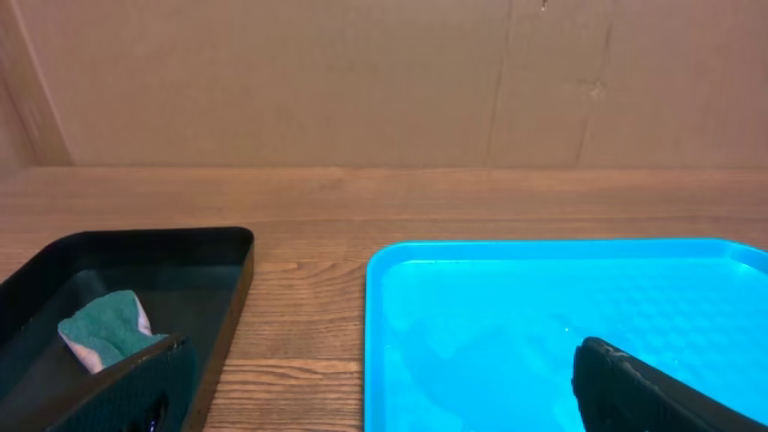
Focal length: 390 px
What left-right shift would put the TCP in line with the blue plate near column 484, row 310 in cm? Format: JSON Positive means right.
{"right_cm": 8.8}
In this wrist-cam shot, is the sponge on the left or the right side of the fingers? Format: JSON
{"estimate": "left"}
What's the forward offset of the sponge from the fingertips along the tool axis in cm? Format: JSON
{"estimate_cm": 14.0}
